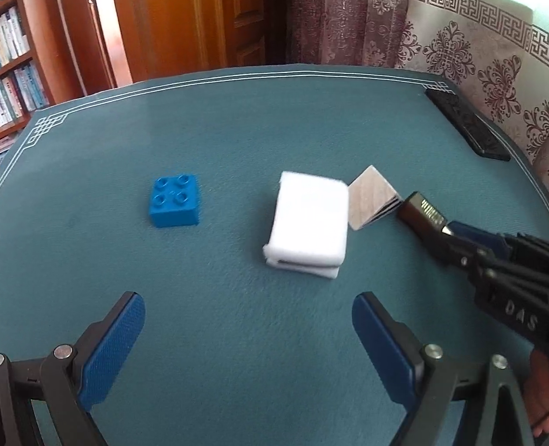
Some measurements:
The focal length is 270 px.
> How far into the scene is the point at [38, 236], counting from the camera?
~0.169 meters
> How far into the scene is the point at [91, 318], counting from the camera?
~0.137 meters
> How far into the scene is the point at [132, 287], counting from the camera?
~0.153 meters
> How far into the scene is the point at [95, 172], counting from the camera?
~0.216 meters
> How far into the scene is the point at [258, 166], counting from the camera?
~0.223 meters
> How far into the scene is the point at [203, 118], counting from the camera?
~0.268 meters
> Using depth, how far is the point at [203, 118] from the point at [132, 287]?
~0.193 meters
